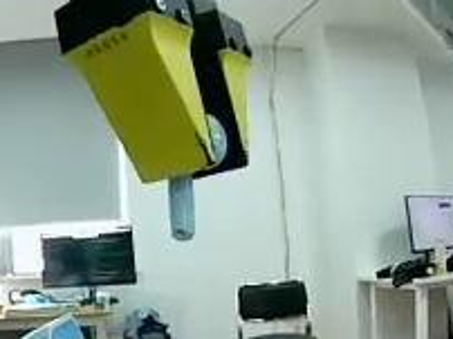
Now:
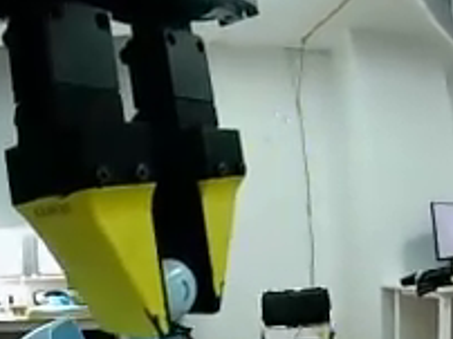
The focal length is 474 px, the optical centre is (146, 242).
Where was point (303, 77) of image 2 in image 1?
[277, 74]
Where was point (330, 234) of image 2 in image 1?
[305, 228]
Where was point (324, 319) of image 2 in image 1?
[300, 312]
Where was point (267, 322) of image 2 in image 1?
[245, 316]
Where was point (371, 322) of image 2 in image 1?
[347, 314]
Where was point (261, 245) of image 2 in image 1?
[235, 241]
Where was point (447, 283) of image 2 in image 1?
[423, 275]
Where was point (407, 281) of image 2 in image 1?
[382, 274]
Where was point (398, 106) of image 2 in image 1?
[370, 101]
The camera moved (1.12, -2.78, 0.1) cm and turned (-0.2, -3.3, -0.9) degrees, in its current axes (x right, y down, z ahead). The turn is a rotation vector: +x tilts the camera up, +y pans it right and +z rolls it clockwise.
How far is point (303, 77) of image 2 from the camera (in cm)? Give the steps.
Match in image 1: (277, 74)
Lens distortion: too large to triangulate
Depth by eye ≈ 296.0 cm
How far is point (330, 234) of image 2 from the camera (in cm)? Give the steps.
Match in image 1: (305, 228)
Lens distortion: too large to triangulate
Depth by eye ≈ 285.6 cm
